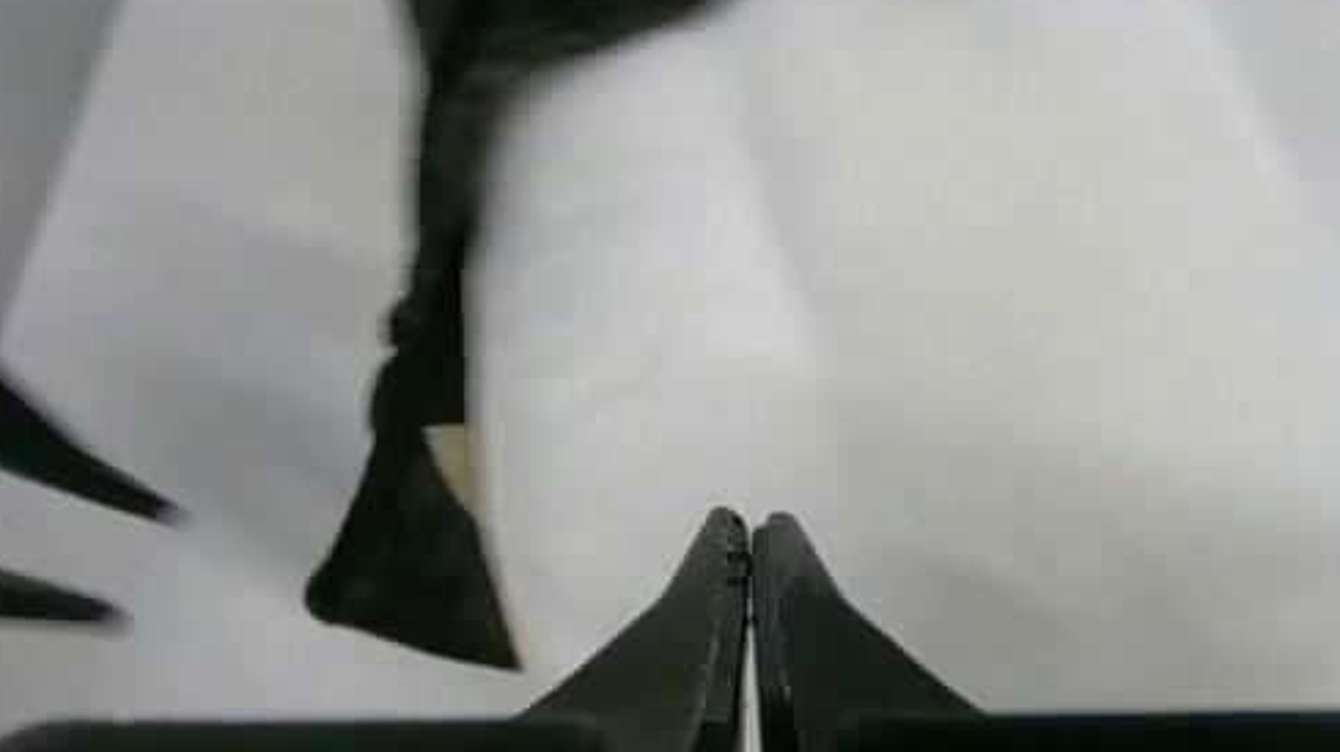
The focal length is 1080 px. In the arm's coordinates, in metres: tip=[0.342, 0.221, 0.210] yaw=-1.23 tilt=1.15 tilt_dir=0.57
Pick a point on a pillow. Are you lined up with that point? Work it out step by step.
Pillow: at (1053, 193)
Spot straight below the gripper: (1000, 579)
Gap right in the picture ≈ 0.021 m
Gap up in the picture ≈ 0.094 m
Picture right, in the arm's axes = (cos(yaw), sin(yaw)) = (cos(-1.23), sin(-1.23)) = (0.334, -0.942)
Picture up, in the arm's axes = (-sin(yaw), cos(yaw)) = (0.942, 0.334)
Move = gap right × picture right + gap up × picture up = 0.021 × (0.334, -0.942) + 0.094 × (0.942, 0.334) = (0.096, 0.012) m
Goal = tip + move = (0.342, 0.221) + (0.096, 0.012) = (0.438, 0.233) m
Distance to move = √(0.096² + 0.012²) = 0.097 m
Lined up (within 0.02 m)? 0.097 ≥ 0.02, so no
